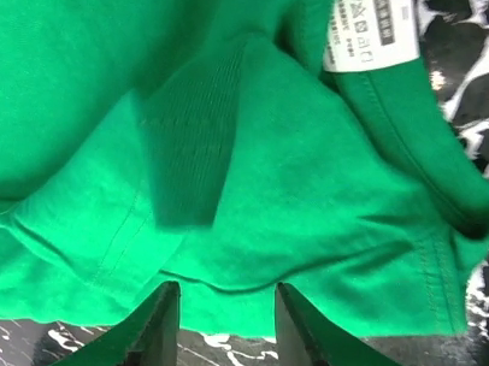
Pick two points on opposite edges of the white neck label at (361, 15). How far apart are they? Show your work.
True span: about 2.2 cm
Edge pixels: (330, 19), (413, 9)
Span in pixels = sqrt((413 - 330)^2 + (19 - 9)^2) = 84 px
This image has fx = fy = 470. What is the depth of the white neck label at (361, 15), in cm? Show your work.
Depth = focal length * true span / span in pixels = 470 * 2.2 / 84 = 12.3 cm
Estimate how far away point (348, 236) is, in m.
0.189
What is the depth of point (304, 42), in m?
0.134
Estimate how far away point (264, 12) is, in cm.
11.1
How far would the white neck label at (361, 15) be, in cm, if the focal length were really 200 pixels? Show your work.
Depth = focal length * true span / span in pixels = 200 * 2.2 / 84 = 5.2 cm
